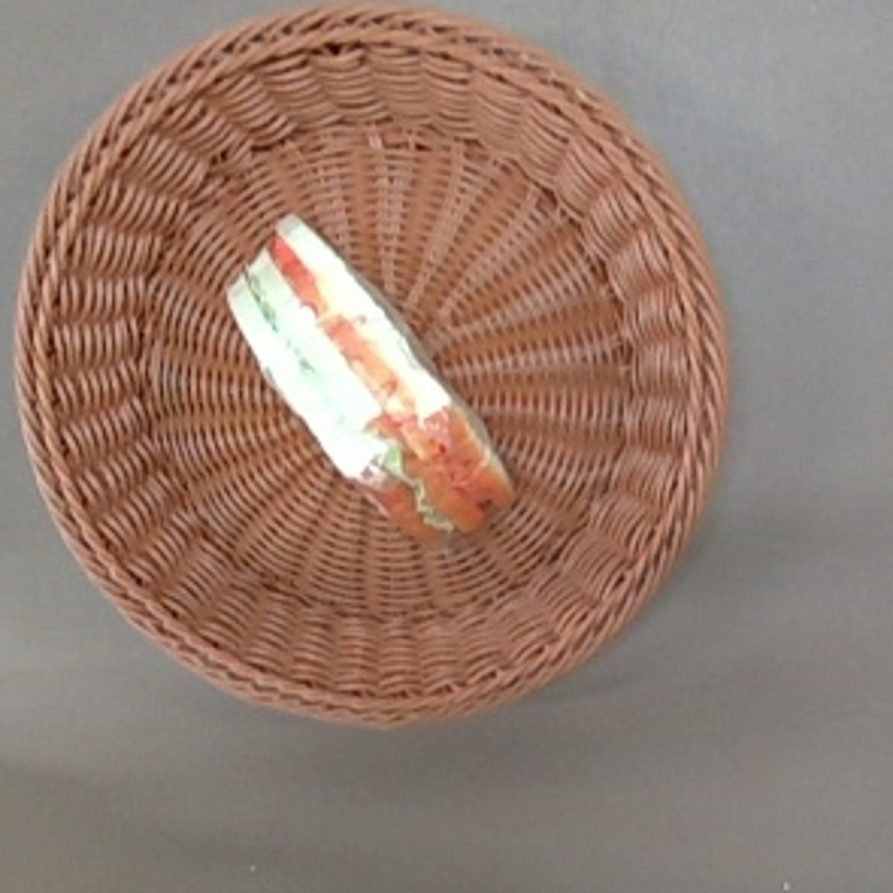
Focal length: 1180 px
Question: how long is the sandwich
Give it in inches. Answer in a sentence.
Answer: The longest measurement of the sandwich is around 5.4 in.

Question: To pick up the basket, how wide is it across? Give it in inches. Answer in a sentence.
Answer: The basket measures 11.5 in across.

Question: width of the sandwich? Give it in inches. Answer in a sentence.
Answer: The true width of the sandwich is 2.0 in.

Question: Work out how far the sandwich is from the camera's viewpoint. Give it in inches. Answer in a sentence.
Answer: Looking through the camera, the sandwich is about 16.7 in away.

